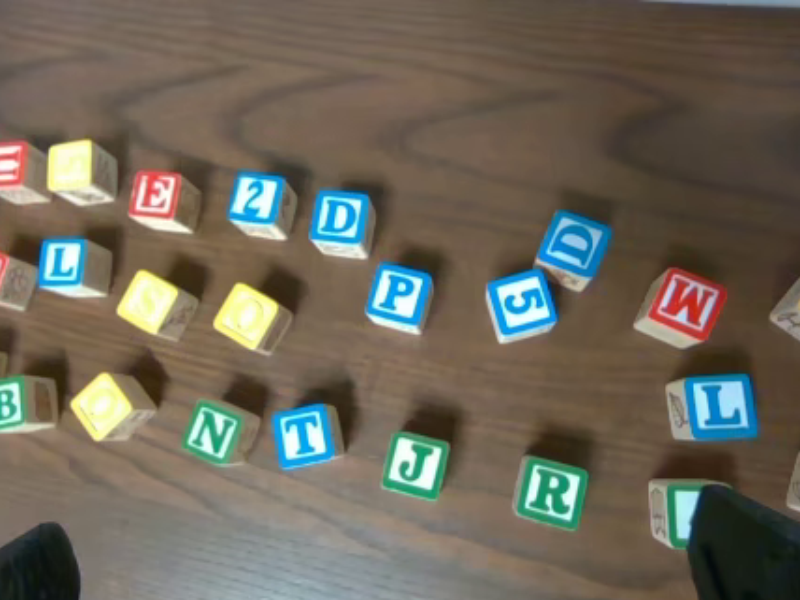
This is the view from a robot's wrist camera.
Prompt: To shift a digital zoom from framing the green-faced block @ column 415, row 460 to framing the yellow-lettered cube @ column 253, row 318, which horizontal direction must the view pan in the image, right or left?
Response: left

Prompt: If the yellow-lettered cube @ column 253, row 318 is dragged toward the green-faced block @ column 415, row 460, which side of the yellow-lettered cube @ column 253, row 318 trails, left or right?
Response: left

